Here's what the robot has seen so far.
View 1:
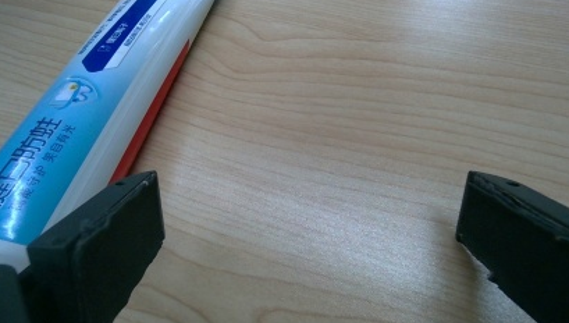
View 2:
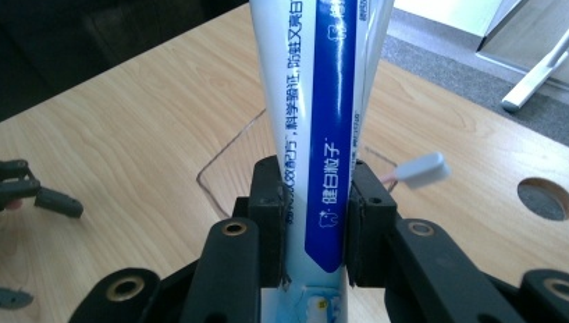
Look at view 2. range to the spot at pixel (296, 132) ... 7.7 cm
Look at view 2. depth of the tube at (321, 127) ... 7.5 cm
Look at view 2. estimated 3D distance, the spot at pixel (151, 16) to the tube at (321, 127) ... 140.1 cm
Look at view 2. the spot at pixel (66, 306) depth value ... 26.2 cm
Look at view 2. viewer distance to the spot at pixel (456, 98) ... 39.3 cm
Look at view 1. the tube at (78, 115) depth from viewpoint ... 10.4 cm
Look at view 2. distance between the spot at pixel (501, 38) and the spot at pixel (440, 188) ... 157.6 cm
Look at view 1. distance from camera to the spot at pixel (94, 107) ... 10.7 cm
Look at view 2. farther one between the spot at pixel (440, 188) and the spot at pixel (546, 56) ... the spot at pixel (546, 56)
